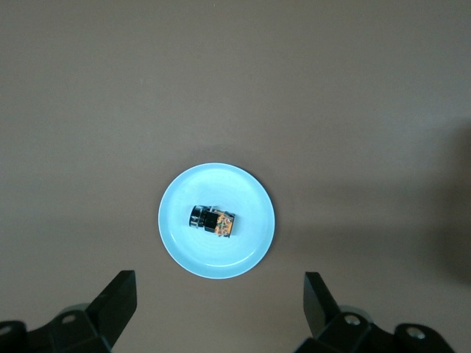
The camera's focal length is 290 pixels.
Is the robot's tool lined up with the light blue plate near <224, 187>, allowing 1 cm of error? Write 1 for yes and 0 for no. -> 0
